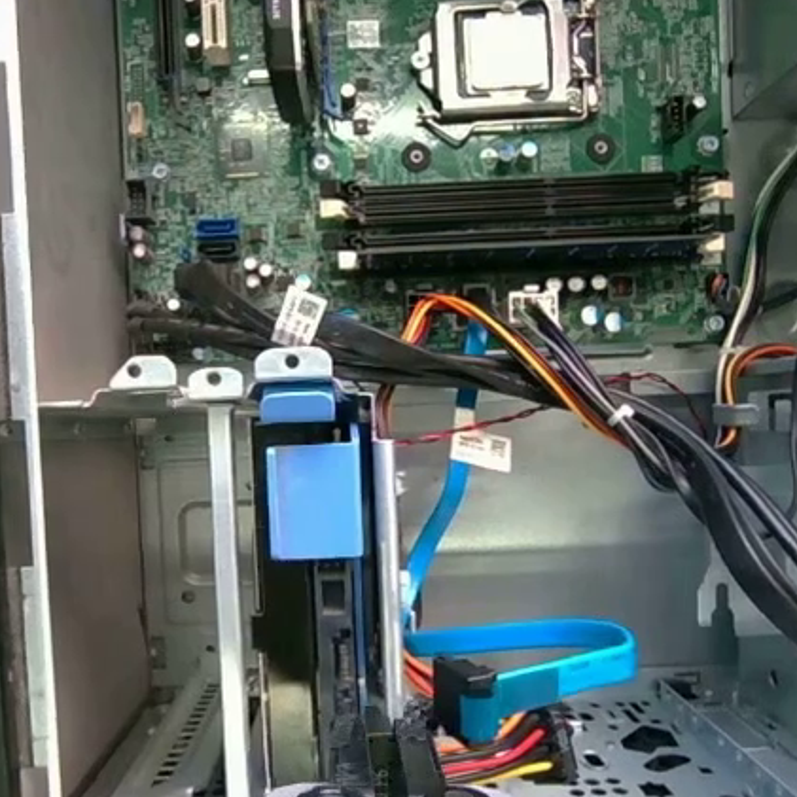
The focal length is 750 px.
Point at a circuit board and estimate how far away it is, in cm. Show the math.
Pixel: (211, 146)
Opposite edges: (125, 168), (720, 168)
Span in the image = 720 - 125 = 595 px
Real span ≈ 24.0 cm
Distance = focal length × real span / span in the image = 750 × 24.0 / 595 = 30.3 cm
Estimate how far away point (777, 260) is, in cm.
30.8
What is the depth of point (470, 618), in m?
0.328
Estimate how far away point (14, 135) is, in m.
0.158
